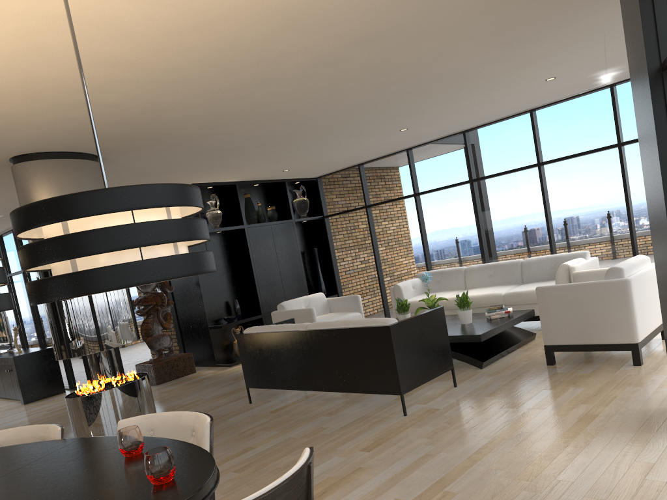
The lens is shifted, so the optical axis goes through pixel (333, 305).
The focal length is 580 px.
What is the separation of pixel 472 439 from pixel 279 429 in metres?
1.76

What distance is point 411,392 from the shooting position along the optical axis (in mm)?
5301

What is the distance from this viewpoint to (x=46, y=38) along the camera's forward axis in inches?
115

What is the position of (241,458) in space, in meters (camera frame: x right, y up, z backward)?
(-0.70, -1.16, -4.37)

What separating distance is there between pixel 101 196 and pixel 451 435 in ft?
10.3

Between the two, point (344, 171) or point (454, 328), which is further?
point (344, 171)

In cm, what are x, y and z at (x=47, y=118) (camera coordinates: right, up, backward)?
(-208, 136, -418)

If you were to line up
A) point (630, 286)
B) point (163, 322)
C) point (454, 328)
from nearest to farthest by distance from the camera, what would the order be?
point (630, 286) → point (454, 328) → point (163, 322)

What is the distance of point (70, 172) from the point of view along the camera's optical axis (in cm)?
522

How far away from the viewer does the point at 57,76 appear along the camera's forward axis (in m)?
3.44

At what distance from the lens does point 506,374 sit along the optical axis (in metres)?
5.34

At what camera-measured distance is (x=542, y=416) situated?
4047 mm

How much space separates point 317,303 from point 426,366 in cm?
354

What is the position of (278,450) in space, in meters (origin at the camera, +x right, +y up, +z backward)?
(-0.42, -1.11, -4.37)

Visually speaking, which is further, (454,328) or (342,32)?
(454,328)

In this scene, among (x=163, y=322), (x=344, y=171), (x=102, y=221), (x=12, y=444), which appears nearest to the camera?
(x=102, y=221)

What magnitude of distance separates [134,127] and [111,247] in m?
3.78

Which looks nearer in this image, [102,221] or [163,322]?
[102,221]

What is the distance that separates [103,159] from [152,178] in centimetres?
153

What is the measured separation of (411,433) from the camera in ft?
13.8

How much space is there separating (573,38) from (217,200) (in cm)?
560

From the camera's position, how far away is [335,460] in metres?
3.95

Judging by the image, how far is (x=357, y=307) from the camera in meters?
8.06
